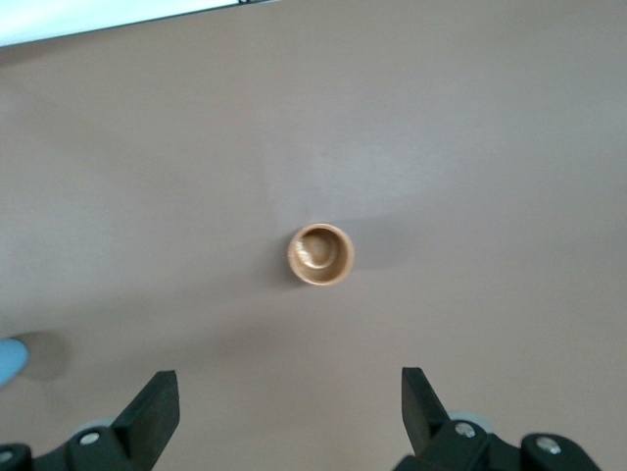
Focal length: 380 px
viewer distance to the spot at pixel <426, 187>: 61.2 centimeters
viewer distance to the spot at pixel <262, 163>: 60.3 centimeters
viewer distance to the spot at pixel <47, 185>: 59.5 centimeters
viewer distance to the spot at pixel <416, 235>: 61.6 centimeters
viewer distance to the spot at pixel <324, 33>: 59.4 centimeters
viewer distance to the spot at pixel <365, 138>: 60.5 centimeters
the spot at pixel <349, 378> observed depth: 62.8 centimeters
